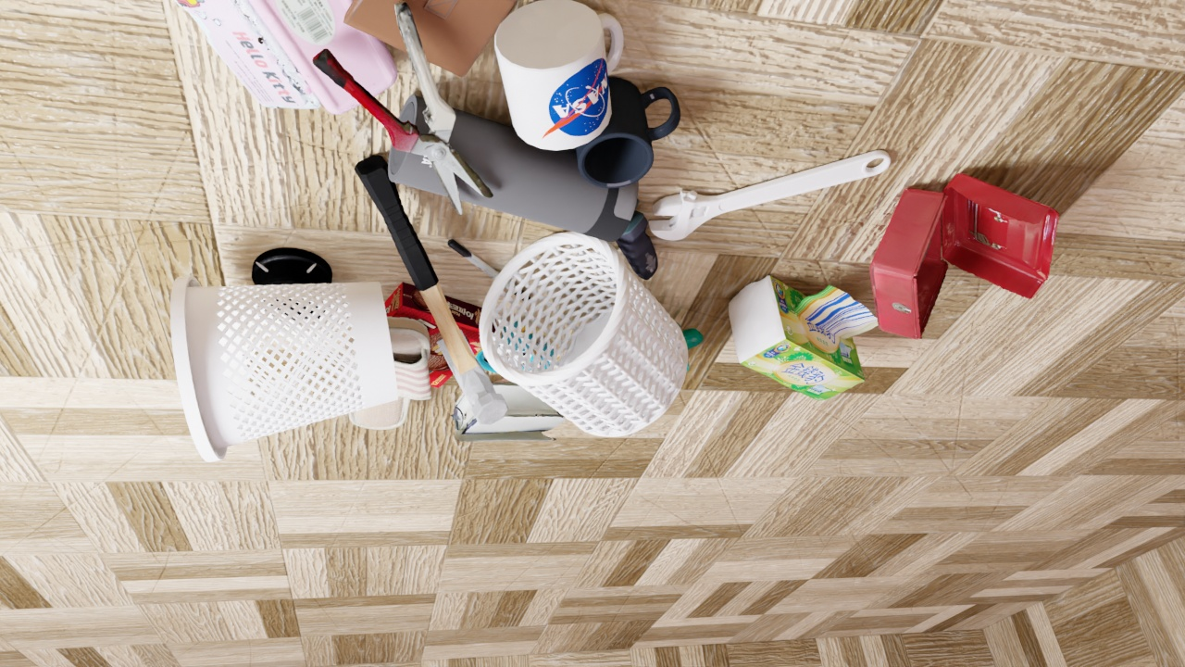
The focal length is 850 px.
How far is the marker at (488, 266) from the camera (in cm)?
102.7
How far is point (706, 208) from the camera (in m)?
0.944
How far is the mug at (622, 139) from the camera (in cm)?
80.7
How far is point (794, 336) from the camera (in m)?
1.066
